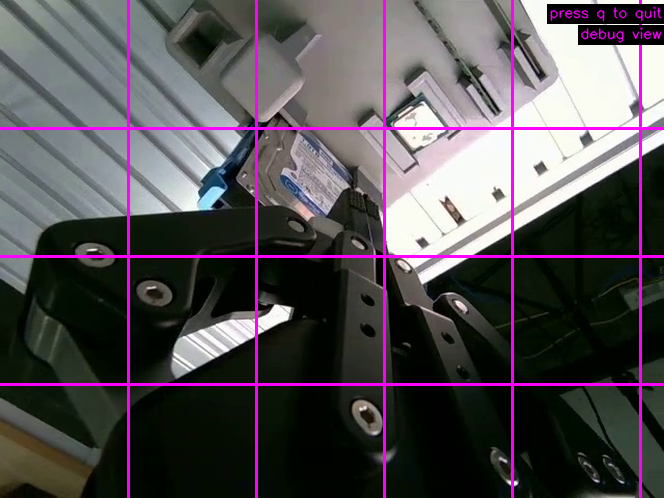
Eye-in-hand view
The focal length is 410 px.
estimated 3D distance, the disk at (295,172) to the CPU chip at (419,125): 0.121 m
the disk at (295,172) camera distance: 0.252 m
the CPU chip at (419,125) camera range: 0.317 m
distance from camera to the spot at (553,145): 0.339 m
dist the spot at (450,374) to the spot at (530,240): 1.335 m
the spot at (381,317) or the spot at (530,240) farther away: The spot at (530,240)
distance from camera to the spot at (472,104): 0.313 m
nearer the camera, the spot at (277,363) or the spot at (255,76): The spot at (277,363)
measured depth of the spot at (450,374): 0.083 m
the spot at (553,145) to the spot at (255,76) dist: 0.270 m
